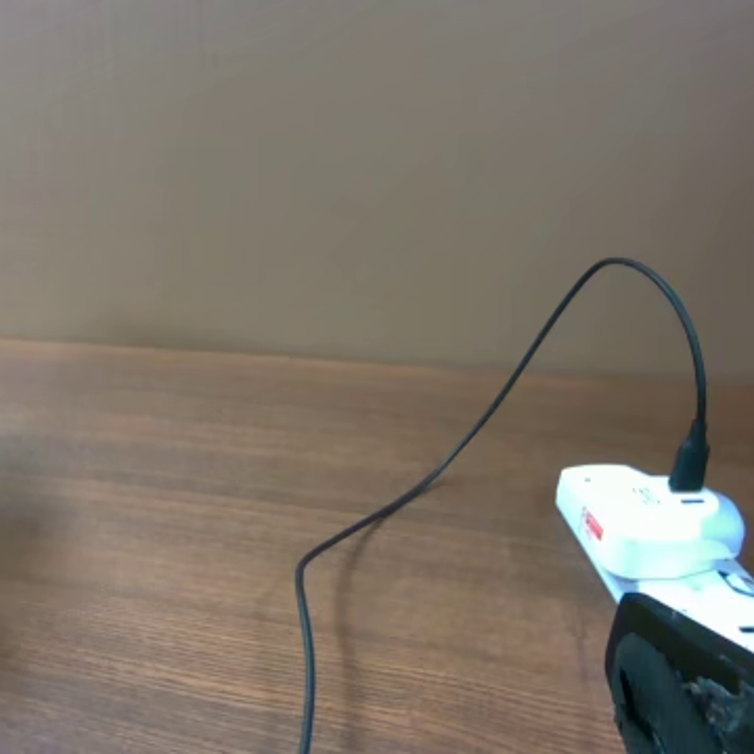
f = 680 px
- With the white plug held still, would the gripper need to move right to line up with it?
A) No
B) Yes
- B
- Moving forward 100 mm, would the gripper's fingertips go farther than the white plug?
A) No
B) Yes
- A
